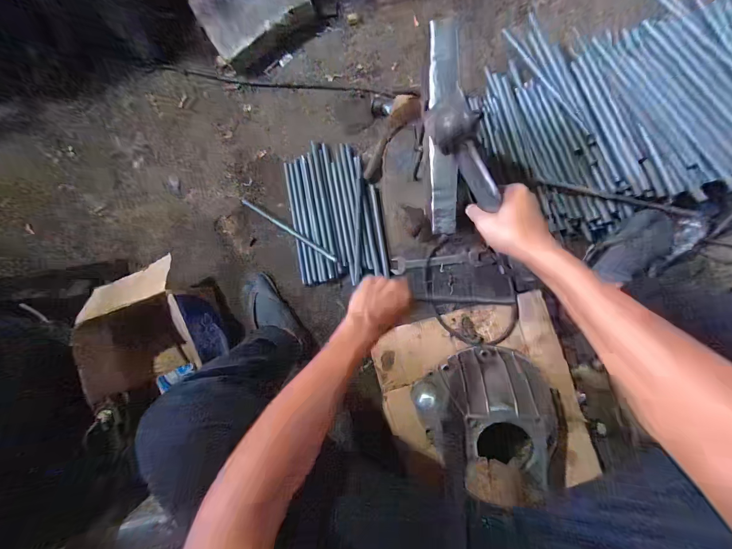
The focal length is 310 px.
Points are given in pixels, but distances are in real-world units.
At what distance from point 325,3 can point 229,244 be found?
2.347 ft

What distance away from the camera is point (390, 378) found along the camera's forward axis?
0.782 m

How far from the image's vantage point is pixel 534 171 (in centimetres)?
70.5

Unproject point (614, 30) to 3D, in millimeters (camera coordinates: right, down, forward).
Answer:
(553, -543, 684)

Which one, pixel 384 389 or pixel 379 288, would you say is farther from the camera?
pixel 384 389

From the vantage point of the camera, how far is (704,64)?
0.614 m

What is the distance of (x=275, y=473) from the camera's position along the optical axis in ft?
0.927

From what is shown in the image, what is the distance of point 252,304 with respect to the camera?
0.785 m

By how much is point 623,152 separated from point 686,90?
150mm

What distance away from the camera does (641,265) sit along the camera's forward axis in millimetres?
668

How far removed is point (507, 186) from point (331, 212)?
51.2 cm

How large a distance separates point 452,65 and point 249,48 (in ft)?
2.106

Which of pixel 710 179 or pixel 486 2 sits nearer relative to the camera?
pixel 710 179

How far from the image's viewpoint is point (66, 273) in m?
0.679

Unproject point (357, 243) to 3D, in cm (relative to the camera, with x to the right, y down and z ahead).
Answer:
(-2.1, -8.0, 79.3)

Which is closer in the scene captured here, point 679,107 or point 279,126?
point 679,107

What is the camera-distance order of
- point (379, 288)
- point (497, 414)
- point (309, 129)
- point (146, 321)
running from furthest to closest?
point (309, 129) → point (146, 321) → point (497, 414) → point (379, 288)

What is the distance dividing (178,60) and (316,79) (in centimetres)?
40.3

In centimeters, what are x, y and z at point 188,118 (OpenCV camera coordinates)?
(-51.1, -44.7, 88.2)

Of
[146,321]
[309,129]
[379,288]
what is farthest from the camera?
[309,129]

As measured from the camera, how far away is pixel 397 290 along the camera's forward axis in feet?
1.471

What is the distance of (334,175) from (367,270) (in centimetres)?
27.3

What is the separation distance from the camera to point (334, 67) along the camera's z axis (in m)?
0.842
